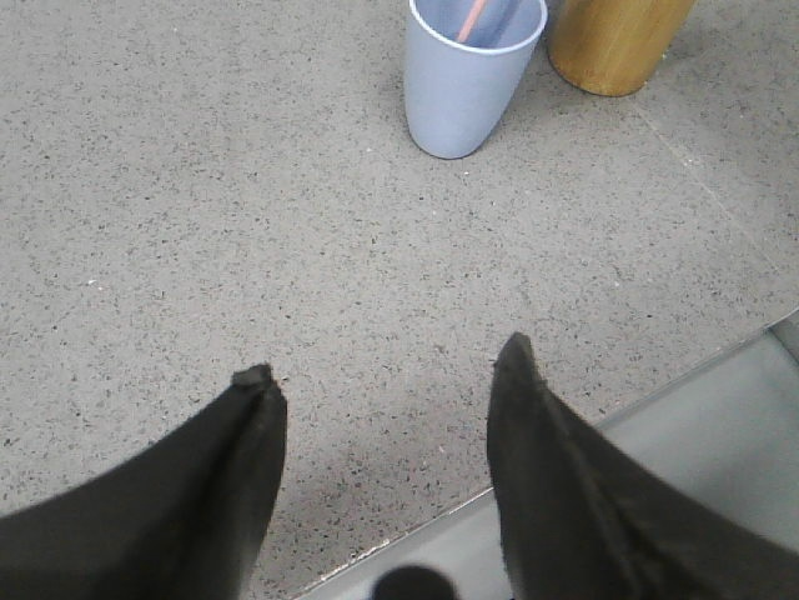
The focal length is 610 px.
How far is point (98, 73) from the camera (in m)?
0.431
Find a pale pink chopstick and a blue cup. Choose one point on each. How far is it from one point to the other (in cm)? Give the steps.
Pale pink chopstick: pixel (465, 30), depth ≈ 39.4 cm
Blue cup: pixel (458, 84), depth ≈ 34.7 cm
Difference in the image plane ≈ 4.9 cm
Depth difference = 39.4 − 34.7 = 4.7 cm
Total distance = √(difference in the image plane² + depth difference²) = √(4.9² + 4.7²) = 6.8 cm
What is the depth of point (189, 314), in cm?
35.1
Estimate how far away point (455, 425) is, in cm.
33.4
